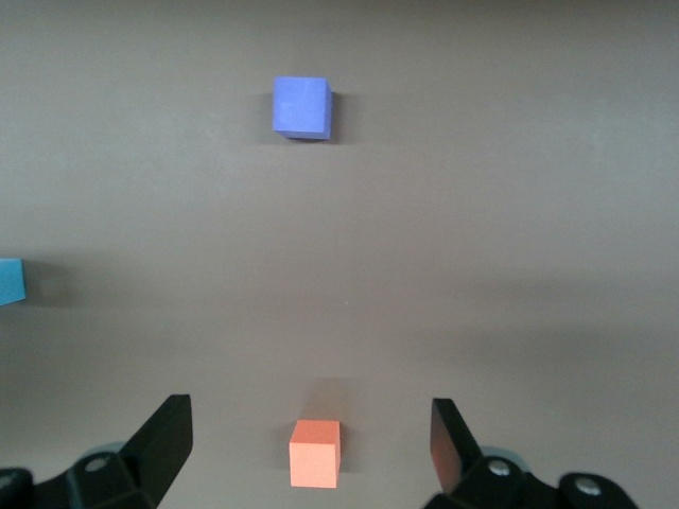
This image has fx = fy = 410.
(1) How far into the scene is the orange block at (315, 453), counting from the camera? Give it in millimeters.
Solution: approximately 528mm
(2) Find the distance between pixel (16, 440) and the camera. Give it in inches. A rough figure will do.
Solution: approximately 25in
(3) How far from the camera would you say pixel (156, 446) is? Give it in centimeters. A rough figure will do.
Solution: approximately 12cm
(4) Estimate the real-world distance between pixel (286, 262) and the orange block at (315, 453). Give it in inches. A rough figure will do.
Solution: approximately 10in
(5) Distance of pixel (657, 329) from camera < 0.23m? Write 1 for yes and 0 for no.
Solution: 0
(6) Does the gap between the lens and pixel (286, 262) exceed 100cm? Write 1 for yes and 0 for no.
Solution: 0
